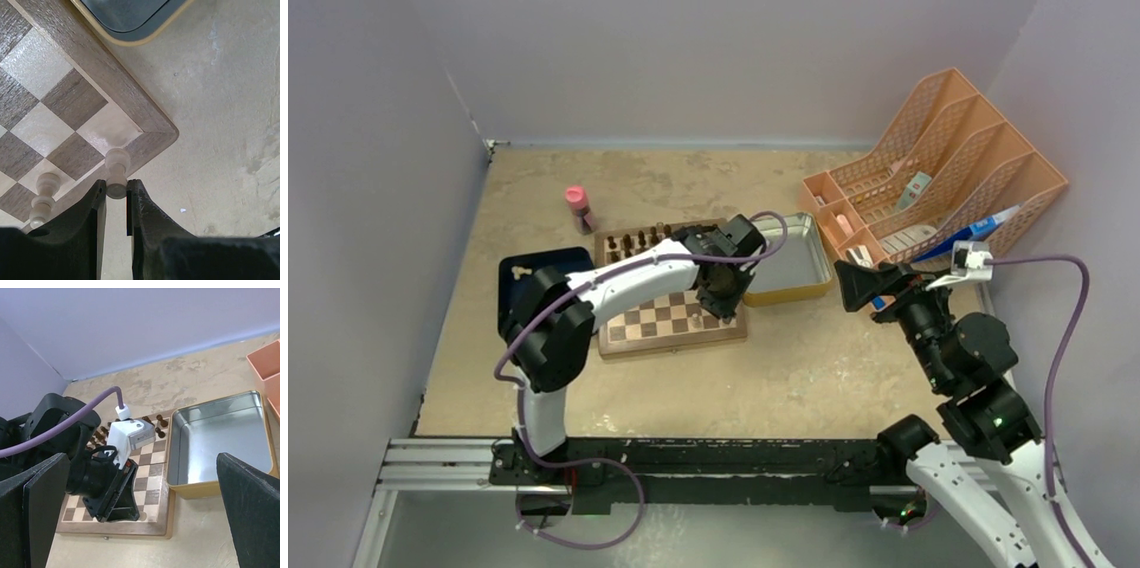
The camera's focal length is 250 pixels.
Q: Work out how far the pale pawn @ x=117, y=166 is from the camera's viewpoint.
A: 160 millimetres
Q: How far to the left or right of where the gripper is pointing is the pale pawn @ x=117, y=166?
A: left 3 millimetres
